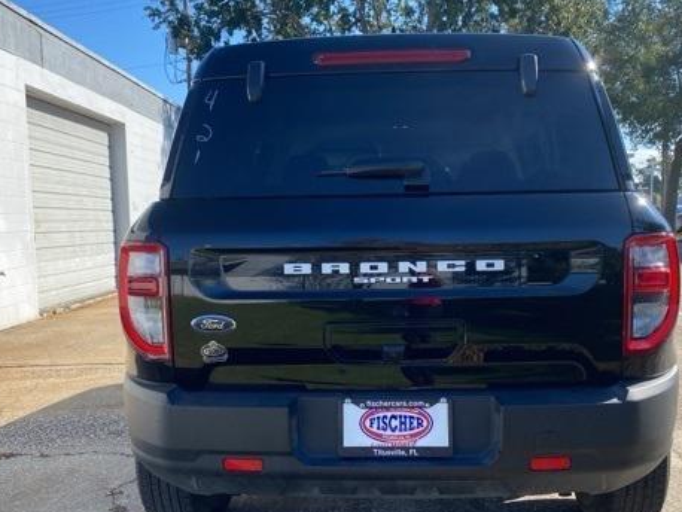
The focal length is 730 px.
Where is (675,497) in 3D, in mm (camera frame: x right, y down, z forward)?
(1685, 1219, 3553)

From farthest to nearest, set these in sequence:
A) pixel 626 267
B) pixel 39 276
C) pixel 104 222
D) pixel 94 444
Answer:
pixel 104 222, pixel 39 276, pixel 94 444, pixel 626 267

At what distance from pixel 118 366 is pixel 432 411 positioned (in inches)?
206

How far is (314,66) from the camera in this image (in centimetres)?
286

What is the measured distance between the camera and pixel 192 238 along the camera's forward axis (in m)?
2.50

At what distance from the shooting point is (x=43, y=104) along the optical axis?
447 inches

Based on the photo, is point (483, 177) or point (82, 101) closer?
point (483, 177)

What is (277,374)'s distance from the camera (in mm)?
2471

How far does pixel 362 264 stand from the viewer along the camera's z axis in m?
2.43

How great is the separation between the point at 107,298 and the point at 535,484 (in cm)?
1181

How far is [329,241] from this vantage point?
244 cm

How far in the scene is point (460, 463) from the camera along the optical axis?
237cm

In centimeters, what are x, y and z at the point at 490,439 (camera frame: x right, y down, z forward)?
(50, 61, 237)

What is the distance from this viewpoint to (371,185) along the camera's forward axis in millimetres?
2599

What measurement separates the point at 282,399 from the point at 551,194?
3.79 feet

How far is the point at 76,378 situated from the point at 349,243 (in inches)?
193

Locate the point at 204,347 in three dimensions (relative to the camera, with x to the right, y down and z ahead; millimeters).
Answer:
(-460, 311, 2490)

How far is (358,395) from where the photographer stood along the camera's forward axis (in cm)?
243

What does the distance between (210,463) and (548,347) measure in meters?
1.21

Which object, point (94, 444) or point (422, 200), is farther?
point (94, 444)

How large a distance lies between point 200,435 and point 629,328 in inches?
58.3

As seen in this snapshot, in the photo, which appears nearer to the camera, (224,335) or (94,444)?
(224,335)

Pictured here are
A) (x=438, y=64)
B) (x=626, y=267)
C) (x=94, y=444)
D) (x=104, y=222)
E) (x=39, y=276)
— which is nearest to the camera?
(x=626, y=267)
